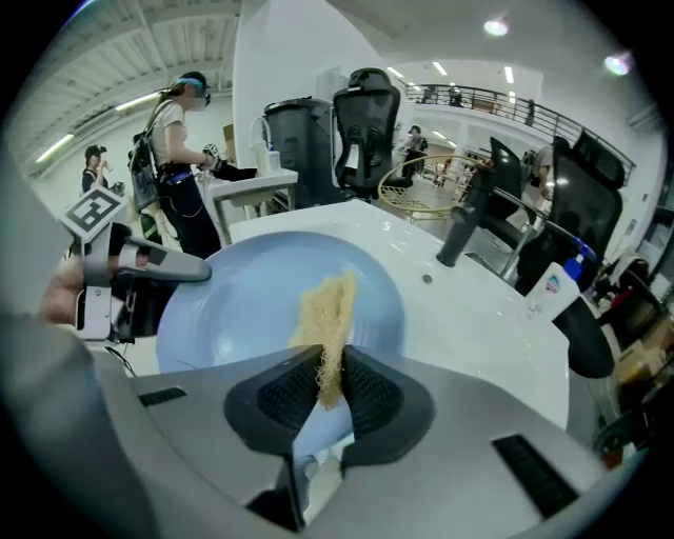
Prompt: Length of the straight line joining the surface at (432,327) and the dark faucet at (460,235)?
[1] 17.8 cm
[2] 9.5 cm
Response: 1

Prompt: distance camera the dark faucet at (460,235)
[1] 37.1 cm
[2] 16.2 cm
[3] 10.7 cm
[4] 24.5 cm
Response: 4

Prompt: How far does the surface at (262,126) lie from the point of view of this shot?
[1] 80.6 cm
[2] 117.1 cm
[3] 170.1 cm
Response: 2

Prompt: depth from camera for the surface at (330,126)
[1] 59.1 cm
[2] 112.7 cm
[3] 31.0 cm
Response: 2

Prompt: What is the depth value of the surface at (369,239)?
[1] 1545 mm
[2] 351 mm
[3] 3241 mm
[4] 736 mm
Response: 2

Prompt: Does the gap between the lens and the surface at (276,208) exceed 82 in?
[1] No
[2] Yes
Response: 1

